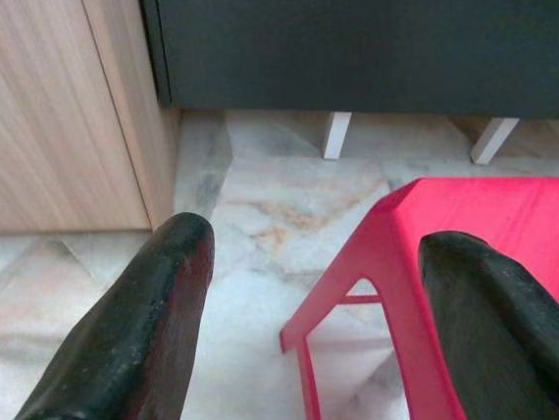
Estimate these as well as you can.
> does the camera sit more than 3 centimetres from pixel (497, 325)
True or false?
true
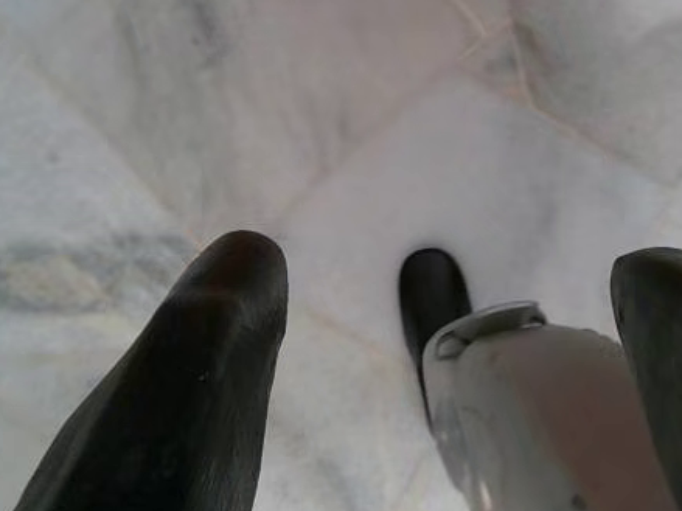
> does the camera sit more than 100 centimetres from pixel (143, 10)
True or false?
false
